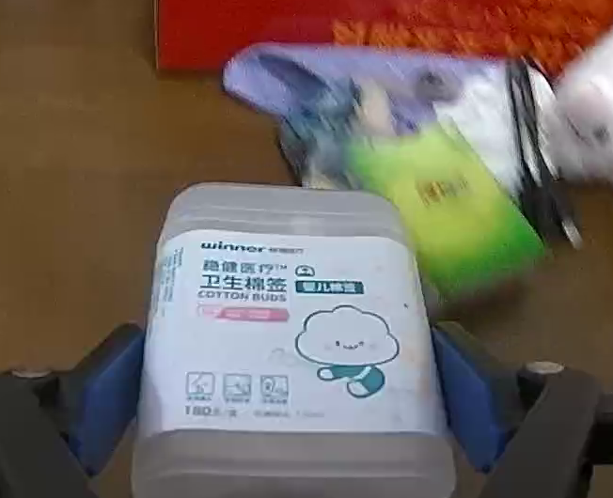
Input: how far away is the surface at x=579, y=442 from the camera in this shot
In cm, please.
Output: 8.2cm
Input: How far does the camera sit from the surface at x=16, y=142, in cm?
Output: 28.5cm
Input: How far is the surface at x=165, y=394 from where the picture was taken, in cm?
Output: 11.6cm
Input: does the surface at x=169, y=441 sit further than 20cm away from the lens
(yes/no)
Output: no
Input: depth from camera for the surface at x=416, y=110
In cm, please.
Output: 29.9cm
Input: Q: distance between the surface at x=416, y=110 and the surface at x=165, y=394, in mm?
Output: 214mm
